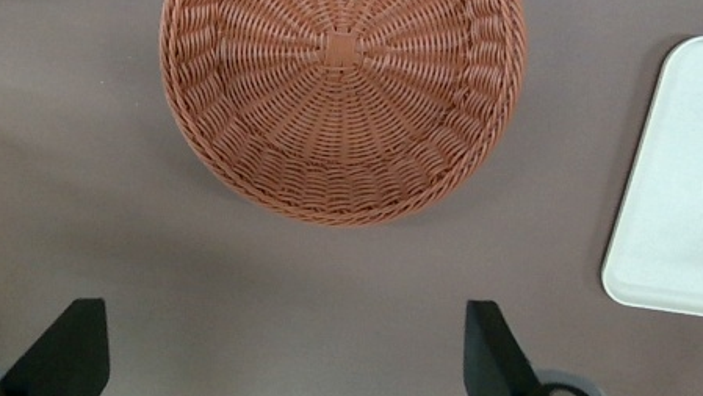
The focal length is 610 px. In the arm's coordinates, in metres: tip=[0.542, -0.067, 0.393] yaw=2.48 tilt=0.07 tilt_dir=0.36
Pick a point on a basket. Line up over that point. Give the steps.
Basket: pixel (343, 44)
Going straight down, the gripper lands at: (336, 75)
Error right in the image ≈ 0.006 m
Error up in the image ≈ 0.028 m
Image right, in the arm's axes = (cos(yaw), sin(yaw)) = (cos(2.48), sin(2.48)) = (-0.789, 0.614)
Image up, in the arm's axes = (-sin(yaw), cos(yaw)) = (-0.614, -0.789)
Move = error right * image right + error up * image up = 0.006 * (-0.789, 0.614) + 0.028 * (-0.614, -0.789) = (-0.022, -0.018) m
Target = tip + move = (0.542, -0.067) + (-0.022, -0.018) = (0.520, -0.085) m
Length of the move = sqrt((-0.022)^2 + (-0.018)^2) = 0.028 m
Already lined up (within 0.02 m)? 0.028 >= 0.02, so no
